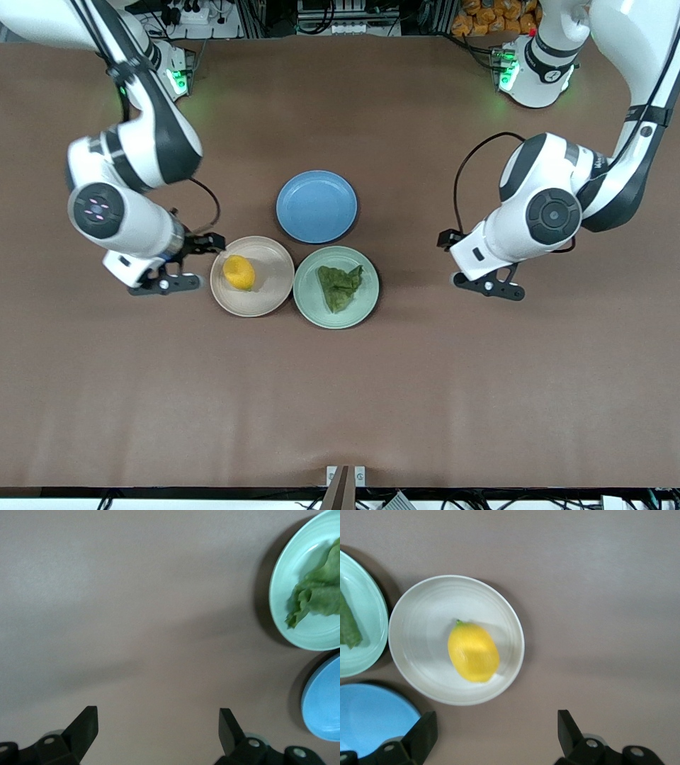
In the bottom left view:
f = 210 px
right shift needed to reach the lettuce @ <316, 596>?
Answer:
Yes
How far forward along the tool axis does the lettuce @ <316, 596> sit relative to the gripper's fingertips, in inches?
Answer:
The lettuce @ <316, 596> is 5.4 in ahead.
